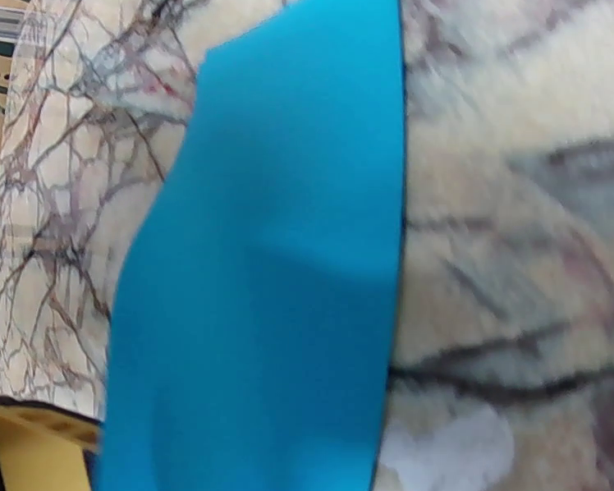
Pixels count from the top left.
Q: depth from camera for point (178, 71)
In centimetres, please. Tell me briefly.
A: 21.7 cm.
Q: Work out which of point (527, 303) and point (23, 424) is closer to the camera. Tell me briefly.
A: Going with point (527, 303).
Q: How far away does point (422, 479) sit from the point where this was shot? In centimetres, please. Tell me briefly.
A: Looks like 10.9 cm.
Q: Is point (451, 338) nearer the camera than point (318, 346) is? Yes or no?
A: yes
